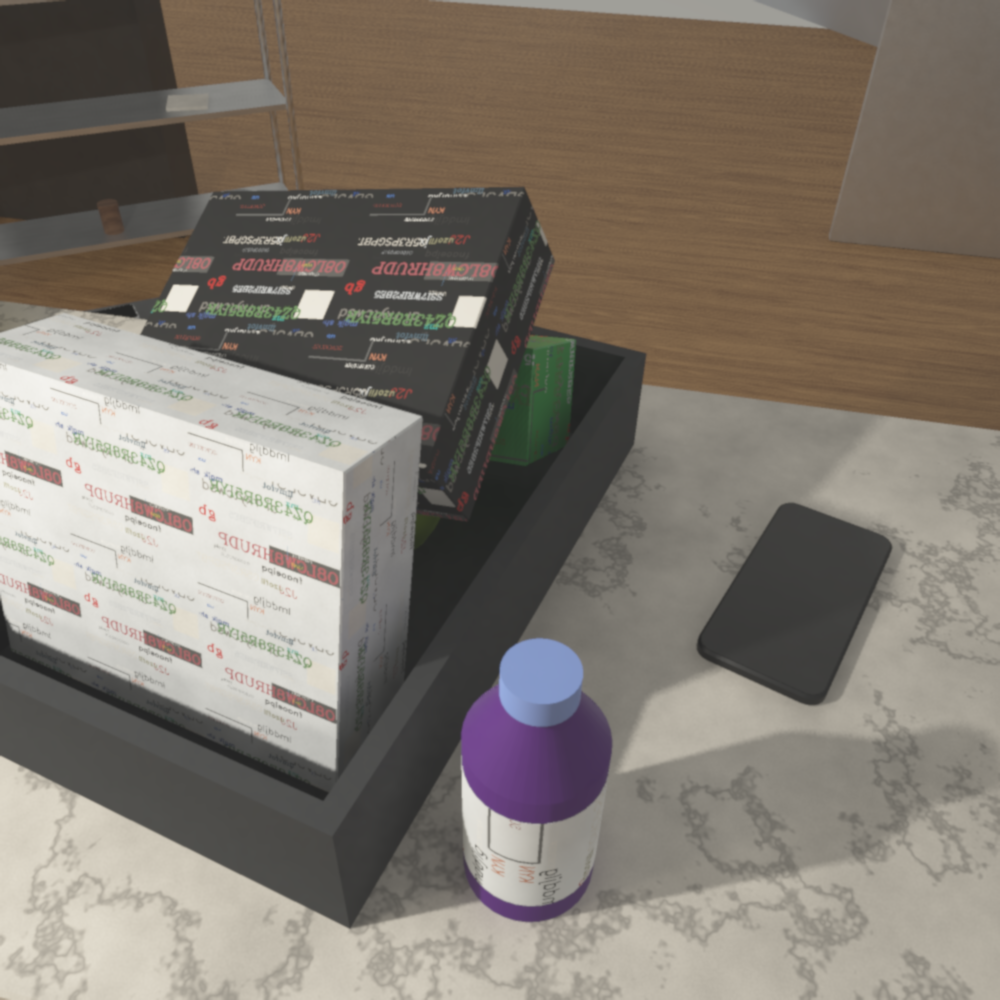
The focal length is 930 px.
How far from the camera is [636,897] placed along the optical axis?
1.339 feet

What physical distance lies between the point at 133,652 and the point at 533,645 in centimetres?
21.3

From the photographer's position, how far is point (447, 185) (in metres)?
2.762

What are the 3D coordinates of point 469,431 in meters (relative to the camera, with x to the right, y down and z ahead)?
(-0.015, -0.034, 0.458)

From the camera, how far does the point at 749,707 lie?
487 mm

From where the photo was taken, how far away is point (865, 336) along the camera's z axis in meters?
2.131

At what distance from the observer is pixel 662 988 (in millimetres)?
379

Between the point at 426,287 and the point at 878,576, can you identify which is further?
the point at 878,576

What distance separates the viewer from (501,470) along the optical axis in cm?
63.0

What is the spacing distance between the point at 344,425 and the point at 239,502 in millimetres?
52

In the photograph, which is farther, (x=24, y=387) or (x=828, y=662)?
(x=828, y=662)

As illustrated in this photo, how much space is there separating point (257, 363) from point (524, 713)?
0.836 feet

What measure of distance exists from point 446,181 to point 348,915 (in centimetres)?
265.0

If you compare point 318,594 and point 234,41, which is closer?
point 318,594

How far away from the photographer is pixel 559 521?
0.526 metres

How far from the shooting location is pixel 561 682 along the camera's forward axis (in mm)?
331

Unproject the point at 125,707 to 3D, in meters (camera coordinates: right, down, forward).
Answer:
(-0.192, 0.106, 0.477)
